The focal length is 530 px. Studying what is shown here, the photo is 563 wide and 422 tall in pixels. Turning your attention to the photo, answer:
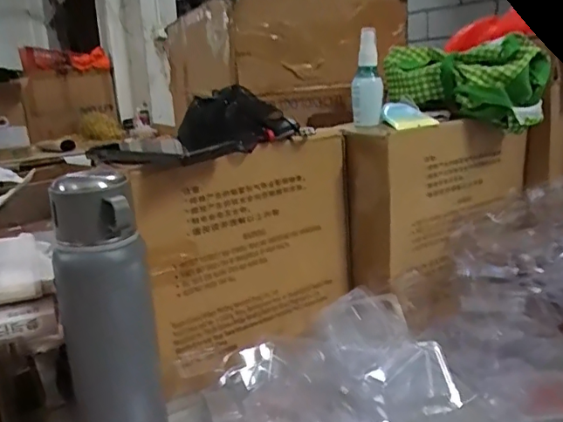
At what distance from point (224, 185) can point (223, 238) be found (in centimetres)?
6.4

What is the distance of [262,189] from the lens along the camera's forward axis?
0.618 metres

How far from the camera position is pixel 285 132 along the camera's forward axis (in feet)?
2.000

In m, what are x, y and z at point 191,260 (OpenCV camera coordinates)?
(-0.102, 0.056, 0.599)

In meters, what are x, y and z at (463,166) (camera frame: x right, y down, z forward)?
(0.240, -0.060, 0.713)

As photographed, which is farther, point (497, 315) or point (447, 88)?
point (447, 88)

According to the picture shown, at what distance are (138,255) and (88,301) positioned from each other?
7.9cm

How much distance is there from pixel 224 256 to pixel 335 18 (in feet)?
1.566

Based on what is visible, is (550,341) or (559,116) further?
(559,116)

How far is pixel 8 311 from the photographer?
490mm

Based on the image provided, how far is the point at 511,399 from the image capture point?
1.762ft

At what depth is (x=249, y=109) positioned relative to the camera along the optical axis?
591mm

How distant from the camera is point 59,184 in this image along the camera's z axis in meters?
0.453

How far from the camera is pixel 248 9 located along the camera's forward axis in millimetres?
825

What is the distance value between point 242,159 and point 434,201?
0.887 feet

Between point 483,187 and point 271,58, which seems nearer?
point 483,187

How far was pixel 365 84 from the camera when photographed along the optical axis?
26.78 inches

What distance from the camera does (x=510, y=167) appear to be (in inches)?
30.33

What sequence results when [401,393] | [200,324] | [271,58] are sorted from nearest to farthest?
1. [401,393]
2. [200,324]
3. [271,58]

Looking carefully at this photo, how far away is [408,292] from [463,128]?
224mm

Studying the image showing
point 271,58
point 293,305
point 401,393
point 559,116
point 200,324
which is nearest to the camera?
point 401,393

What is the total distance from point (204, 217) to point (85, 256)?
15.6cm

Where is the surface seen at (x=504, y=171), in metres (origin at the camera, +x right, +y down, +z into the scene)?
(0.318, -0.057, 0.768)
